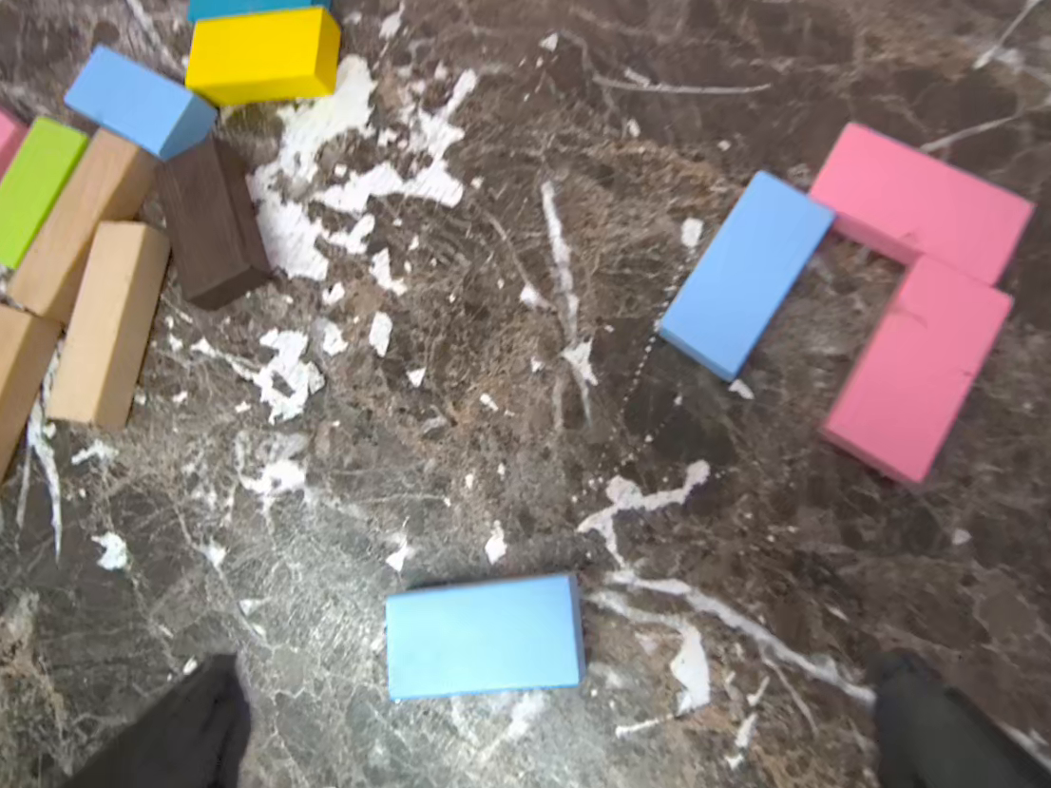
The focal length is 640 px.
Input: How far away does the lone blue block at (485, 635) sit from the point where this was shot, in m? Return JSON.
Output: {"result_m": 0.197}
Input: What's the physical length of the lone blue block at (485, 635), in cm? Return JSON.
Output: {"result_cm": 6.2}
